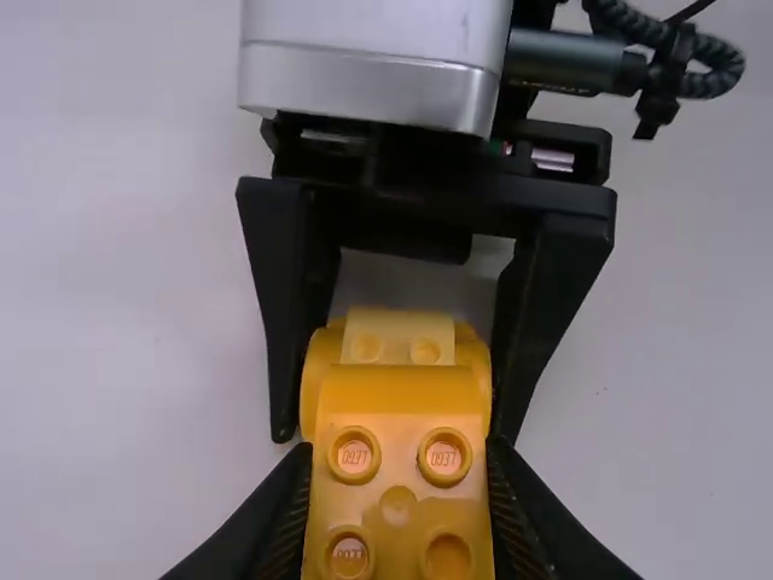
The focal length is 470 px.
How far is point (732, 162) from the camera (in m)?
0.241
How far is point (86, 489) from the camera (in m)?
0.148
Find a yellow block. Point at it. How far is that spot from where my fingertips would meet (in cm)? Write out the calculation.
Where the fingertips would meet: pixel (399, 465), depth ≈ 9.5 cm
Yellow block: pixel (395, 423), depth ≈ 8.8 cm
Forward = object depth - fingertip depth = 8.8 - 9.5 = -0.7 cm
Right of the fingertips ≈ -0.1 cm
Down from the fingertips ≈ -1.0 cm
Straight-line distance = √(forward² + right² + down²) = √((-0.7)² + (-0.1)² + (-1.0)²) = 1.2 cm
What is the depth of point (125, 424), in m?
0.160
